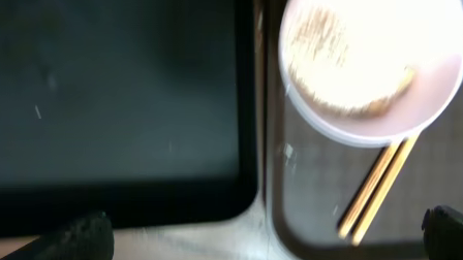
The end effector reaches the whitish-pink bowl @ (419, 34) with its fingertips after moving 4.2 in to the right, 0.6 in up and 6.3 in forward.
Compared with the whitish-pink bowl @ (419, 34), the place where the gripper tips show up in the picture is lower.
